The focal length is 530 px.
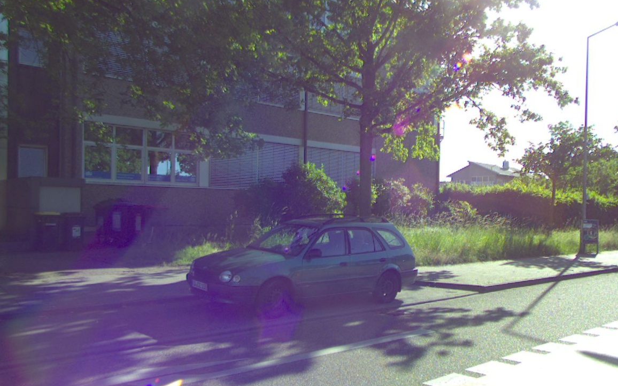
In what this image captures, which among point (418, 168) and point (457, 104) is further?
point (418, 168)

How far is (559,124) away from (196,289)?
21196 millimetres

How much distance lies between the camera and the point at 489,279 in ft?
37.7

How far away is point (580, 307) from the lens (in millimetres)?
9011

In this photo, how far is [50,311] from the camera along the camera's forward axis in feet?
24.3

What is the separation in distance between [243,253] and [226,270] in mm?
522

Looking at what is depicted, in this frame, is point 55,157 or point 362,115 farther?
point 55,157

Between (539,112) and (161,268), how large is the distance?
469 inches

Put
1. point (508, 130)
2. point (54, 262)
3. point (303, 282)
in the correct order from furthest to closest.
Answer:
1. point (508, 130)
2. point (54, 262)
3. point (303, 282)

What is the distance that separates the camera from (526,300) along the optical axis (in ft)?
31.6

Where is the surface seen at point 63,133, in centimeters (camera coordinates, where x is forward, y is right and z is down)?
(1854, -850, -197)

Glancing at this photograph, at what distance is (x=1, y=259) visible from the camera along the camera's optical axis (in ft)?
38.9

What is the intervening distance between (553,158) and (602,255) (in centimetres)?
734

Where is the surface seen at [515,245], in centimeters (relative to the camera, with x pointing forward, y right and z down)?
(1776, 693, 168)

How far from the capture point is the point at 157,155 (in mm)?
25821

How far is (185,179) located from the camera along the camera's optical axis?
2163 centimetres

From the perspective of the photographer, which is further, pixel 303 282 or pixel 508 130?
pixel 508 130

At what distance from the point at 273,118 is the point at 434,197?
1252cm

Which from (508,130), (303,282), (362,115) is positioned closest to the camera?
(303,282)

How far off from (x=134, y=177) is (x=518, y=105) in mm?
13795

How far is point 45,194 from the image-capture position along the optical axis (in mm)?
14958

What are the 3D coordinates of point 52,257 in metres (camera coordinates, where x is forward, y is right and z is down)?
(12.44, -6.04, 1.48)

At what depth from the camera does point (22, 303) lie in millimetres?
7622
